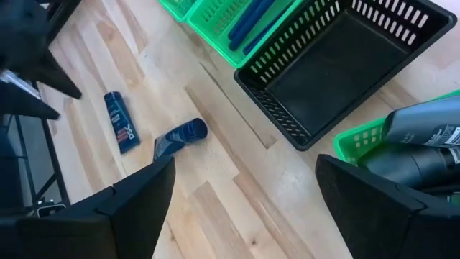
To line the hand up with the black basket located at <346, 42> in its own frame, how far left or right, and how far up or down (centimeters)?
Right: 11.9 cm and up: 5.4 cm.

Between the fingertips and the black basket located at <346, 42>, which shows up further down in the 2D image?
The fingertips.

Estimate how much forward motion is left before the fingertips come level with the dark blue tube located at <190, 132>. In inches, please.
7.1 in.

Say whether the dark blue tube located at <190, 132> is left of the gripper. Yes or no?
Yes.

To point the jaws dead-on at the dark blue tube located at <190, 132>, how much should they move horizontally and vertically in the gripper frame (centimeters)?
Left: 5.8 cm and down: 5.4 cm.

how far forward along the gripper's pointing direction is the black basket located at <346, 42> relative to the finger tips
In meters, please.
0.176 m.

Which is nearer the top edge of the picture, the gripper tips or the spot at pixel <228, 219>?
The gripper tips.

